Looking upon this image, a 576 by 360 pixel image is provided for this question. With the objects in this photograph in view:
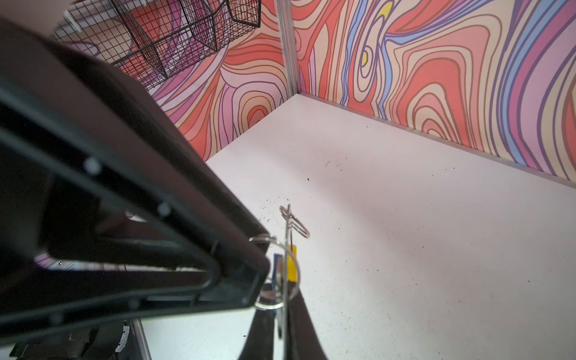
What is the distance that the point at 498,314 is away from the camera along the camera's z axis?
280mm

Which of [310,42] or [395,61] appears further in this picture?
[310,42]

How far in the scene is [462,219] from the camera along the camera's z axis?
36.7 centimetres

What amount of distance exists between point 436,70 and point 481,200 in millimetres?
276

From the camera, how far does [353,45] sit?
21.77 inches

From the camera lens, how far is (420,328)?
288 mm

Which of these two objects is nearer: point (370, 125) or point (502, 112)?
point (502, 112)

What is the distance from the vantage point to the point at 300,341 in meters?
0.061

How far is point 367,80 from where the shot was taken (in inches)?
22.71

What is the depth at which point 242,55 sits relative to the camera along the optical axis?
0.623m

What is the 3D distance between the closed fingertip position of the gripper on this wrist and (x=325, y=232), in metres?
0.331

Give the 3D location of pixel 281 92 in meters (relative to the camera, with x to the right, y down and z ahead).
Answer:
(0.018, -0.313, 0.780)

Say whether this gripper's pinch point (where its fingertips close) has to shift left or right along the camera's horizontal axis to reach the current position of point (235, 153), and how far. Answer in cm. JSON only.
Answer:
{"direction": "left", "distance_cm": 12.7}

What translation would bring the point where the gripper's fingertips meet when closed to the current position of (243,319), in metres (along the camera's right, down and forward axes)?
(-0.055, 0.173, 0.247)

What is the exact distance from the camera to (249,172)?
0.561 meters

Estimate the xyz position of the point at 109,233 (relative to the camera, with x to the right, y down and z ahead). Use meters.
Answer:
(-0.062, 0.019, 0.075)

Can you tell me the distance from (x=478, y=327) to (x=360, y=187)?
10.34 inches

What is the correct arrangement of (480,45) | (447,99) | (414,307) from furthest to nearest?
1. (447,99)
2. (480,45)
3. (414,307)

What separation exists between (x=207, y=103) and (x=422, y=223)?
613 mm

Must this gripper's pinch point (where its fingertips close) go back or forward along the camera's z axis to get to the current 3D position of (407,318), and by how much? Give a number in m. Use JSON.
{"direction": "forward", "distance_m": 0.203}

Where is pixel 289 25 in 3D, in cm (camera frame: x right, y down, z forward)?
(4.1, -47.1, 65.6)

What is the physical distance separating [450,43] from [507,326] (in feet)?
1.527

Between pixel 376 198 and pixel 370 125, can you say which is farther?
pixel 370 125

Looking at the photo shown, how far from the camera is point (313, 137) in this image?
59.4 cm

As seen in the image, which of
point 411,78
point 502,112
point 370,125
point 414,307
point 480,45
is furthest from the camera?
point 370,125

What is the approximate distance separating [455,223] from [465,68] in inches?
11.69

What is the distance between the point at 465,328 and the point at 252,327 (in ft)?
1.222
